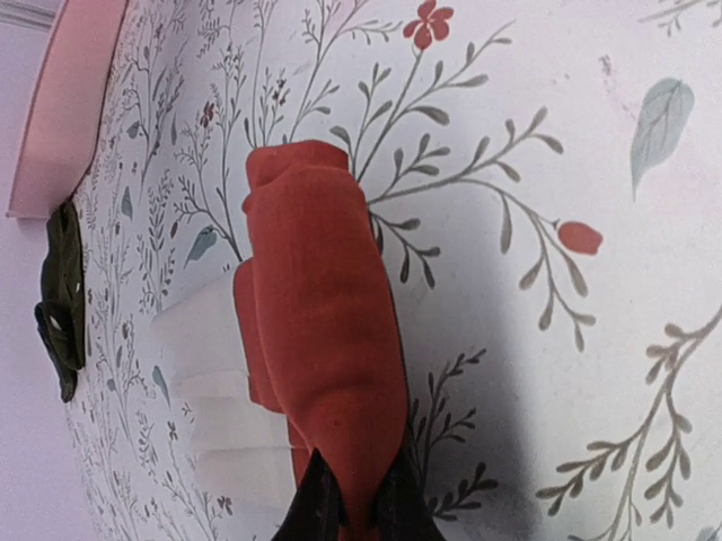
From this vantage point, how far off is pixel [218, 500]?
6.3 inches
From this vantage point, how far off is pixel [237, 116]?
6.2 inches
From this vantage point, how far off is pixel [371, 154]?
4.4 inches
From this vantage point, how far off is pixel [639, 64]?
2.6 inches
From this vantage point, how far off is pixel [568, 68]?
3.1 inches
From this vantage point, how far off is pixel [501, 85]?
3.5 inches
